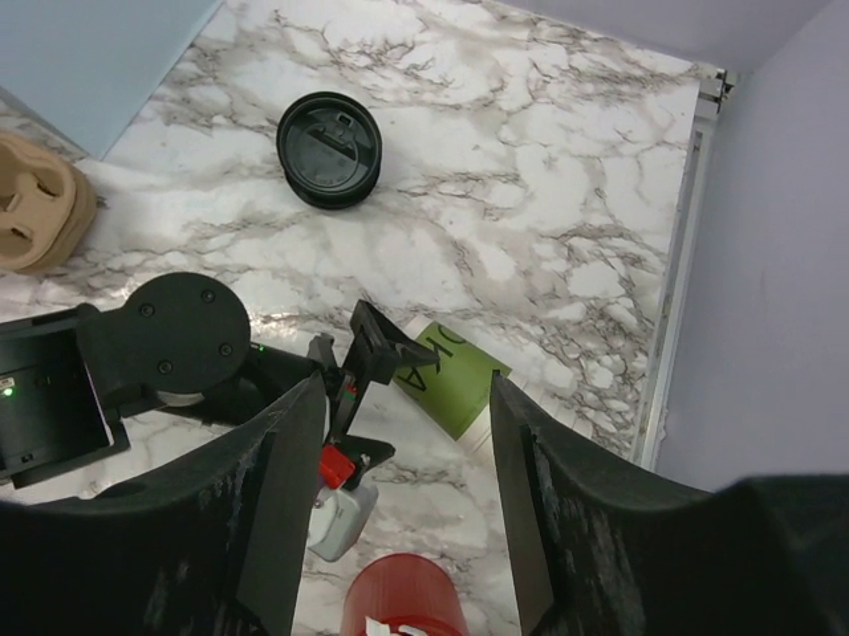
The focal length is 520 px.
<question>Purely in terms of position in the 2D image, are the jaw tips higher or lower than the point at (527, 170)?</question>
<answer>lower</answer>
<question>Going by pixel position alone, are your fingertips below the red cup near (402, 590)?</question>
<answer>no</answer>
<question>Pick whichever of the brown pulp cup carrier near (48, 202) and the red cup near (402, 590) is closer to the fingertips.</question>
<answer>the red cup</answer>
